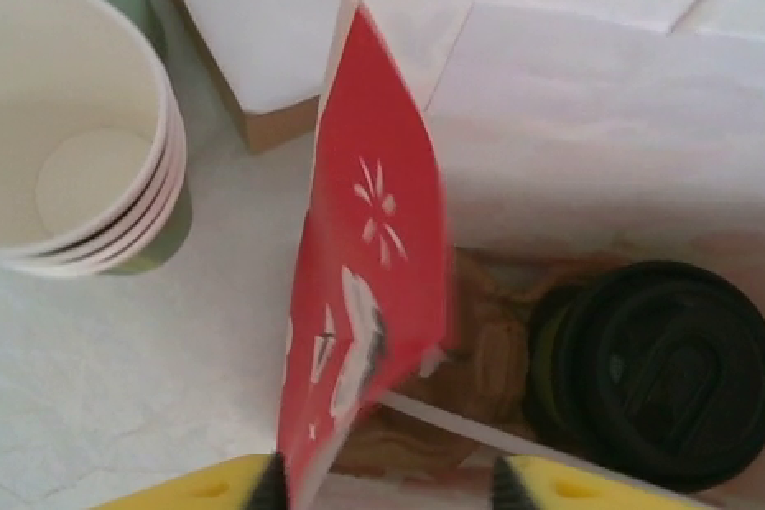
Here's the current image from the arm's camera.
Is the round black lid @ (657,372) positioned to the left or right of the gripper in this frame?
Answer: That's right.
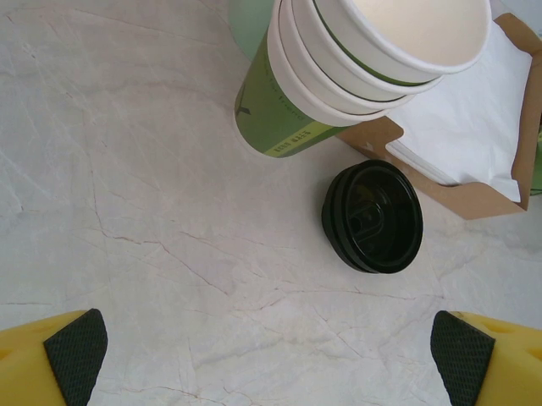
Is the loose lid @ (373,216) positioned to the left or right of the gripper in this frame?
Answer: That's right.
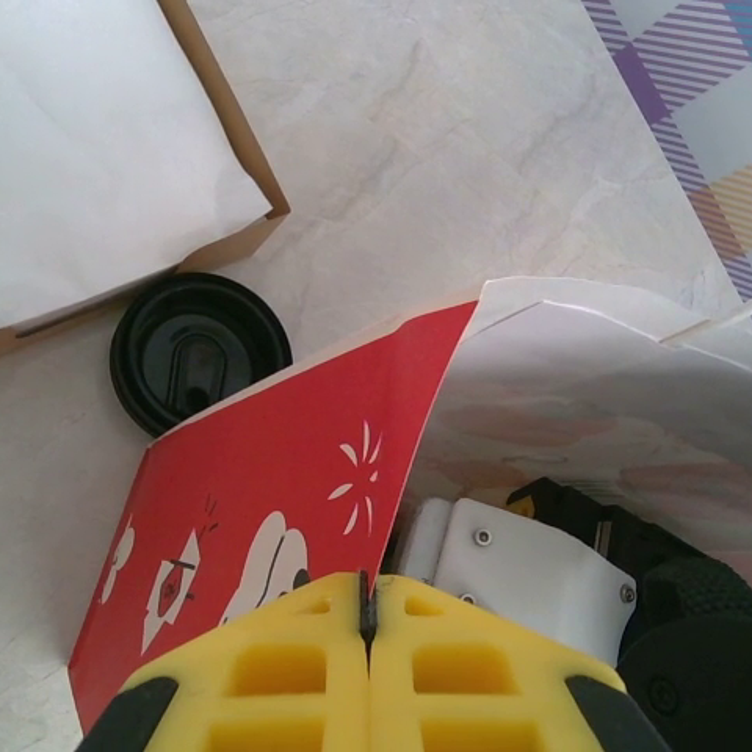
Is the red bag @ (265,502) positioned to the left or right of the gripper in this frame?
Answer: That's left.
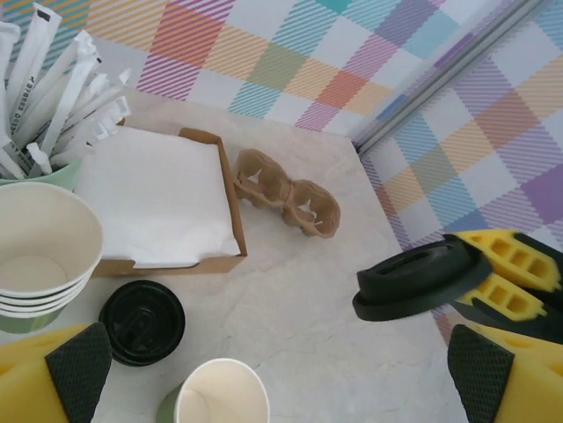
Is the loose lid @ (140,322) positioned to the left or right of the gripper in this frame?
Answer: That's left.
